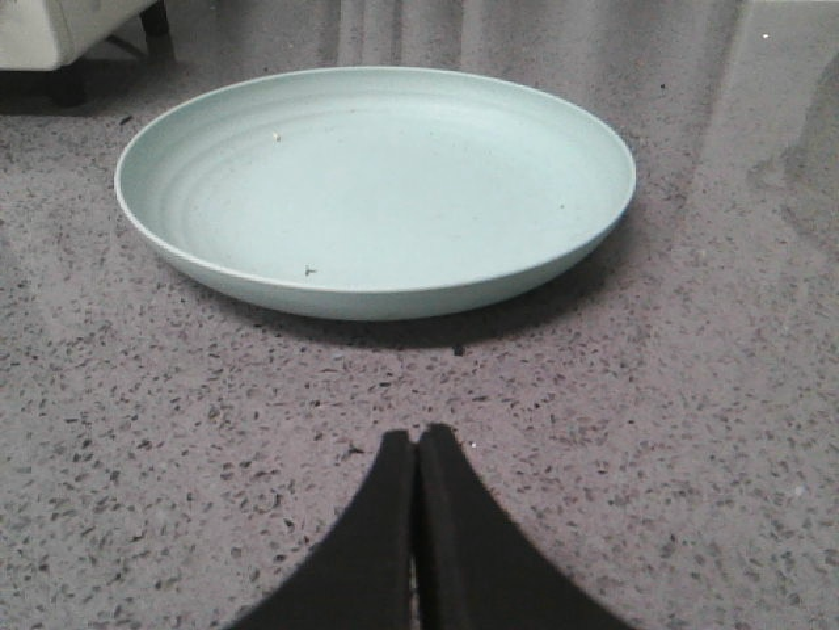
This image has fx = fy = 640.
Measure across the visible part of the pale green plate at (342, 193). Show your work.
Real size ≈ 18.1 cm
Opposite edges: (117, 193), (632, 193)
Size in the image = 632 - 117 = 515 px
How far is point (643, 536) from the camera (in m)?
0.154
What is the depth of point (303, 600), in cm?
6.6
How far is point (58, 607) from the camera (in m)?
0.137
